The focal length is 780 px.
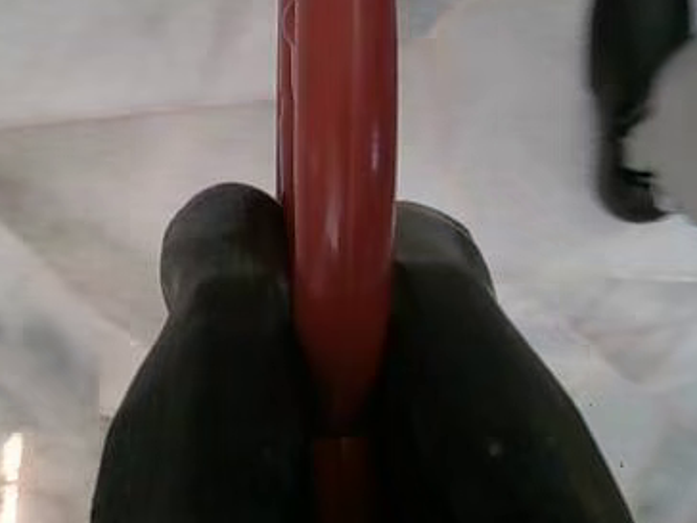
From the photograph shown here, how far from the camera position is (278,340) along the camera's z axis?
66mm

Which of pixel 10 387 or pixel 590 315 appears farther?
pixel 10 387

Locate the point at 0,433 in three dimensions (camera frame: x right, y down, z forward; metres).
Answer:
(-0.360, 0.179, 0.787)

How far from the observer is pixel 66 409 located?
0.76 metres

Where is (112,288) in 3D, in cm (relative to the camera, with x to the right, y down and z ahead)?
(-22.2, 2.6, 71.4)

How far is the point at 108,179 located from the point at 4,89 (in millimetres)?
131

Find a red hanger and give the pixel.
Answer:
(347, 20)

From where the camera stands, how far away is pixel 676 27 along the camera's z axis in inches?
22.30

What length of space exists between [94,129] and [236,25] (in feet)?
0.53

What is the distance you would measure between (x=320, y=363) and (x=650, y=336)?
636 millimetres

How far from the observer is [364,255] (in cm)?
6.5

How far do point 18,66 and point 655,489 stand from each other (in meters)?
0.66

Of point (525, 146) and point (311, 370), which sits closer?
point (311, 370)

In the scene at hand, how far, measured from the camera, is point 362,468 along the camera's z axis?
0.07 meters

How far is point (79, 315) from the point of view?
2.390 ft

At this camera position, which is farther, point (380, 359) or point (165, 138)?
point (165, 138)

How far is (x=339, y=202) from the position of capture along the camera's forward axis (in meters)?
0.06

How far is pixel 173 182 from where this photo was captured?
0.67m
